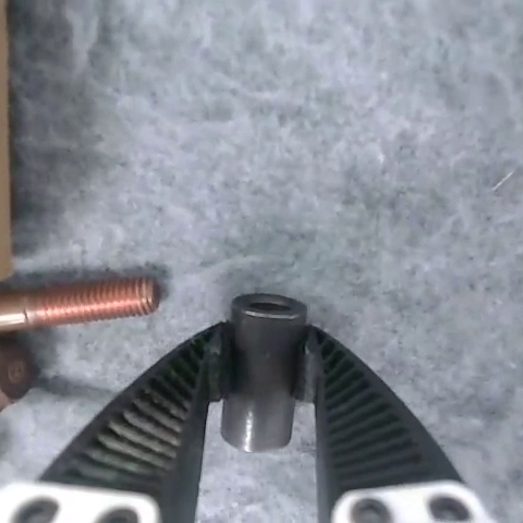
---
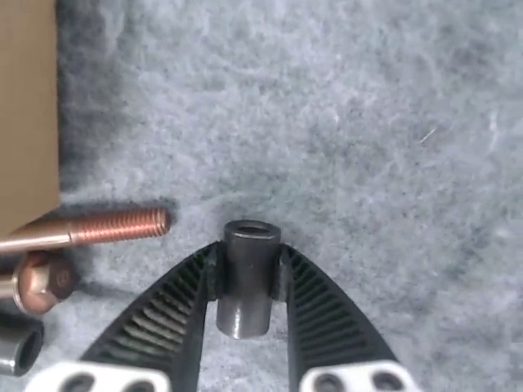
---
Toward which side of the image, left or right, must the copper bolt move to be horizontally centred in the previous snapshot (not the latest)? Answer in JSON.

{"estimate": "right"}

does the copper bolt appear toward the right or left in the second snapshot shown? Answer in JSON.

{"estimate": "left"}

